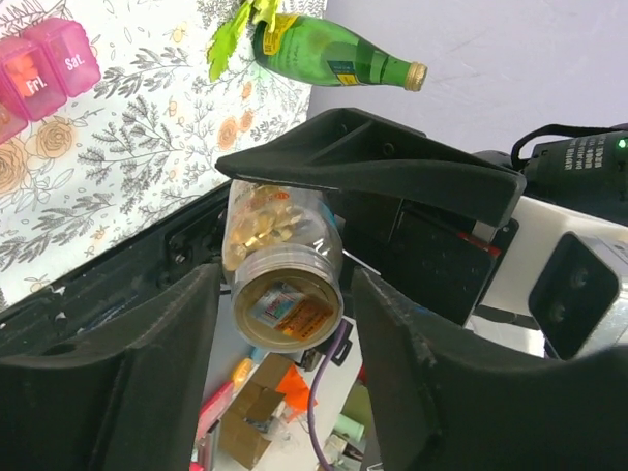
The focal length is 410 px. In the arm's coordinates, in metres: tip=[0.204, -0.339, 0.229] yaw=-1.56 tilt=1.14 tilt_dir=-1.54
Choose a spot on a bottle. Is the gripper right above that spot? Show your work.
Bottle: pixel (311, 51)
Where the gripper would land: (285, 275)
Error right in the image ≈ 0.312 m
Error up in the image ≈ -0.076 m (measured in the arm's xy plane; from this camera angle, the point appears above the landing spot)
Image right, in the arm's axes = (cos(yaw), sin(yaw)) = (cos(-1.56), sin(-1.56)) = (0.011, -1.000)
Image up, in the arm's axes = (-sin(yaw), cos(yaw)) = (1.000, 0.011)
Move = error right × image right + error up × image up = 0.312 × (0.011, -1.000) + (-0.076) × (1.000, 0.011) = (-0.073, -0.313) m
Goal = tip + move = (0.204, -0.339) + (-0.073, -0.313) = (0.131, -0.652) m
Length of the move = √((-0.073)² + (-0.313)²) = 0.321 m
Lined up (within 0.02 m)? 0.321 ≥ 0.02, so no
